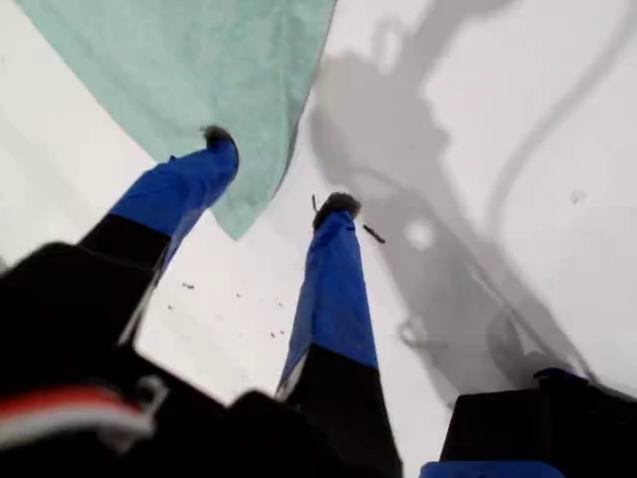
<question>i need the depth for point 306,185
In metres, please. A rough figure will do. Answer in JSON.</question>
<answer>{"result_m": 0.29}</answer>
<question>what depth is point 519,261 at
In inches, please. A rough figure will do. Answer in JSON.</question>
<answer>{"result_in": 10}</answer>
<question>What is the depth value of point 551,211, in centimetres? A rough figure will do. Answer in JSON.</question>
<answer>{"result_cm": 23}</answer>
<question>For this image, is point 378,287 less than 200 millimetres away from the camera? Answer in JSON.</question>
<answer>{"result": false}</answer>
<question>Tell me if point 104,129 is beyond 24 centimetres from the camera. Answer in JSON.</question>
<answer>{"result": true}</answer>
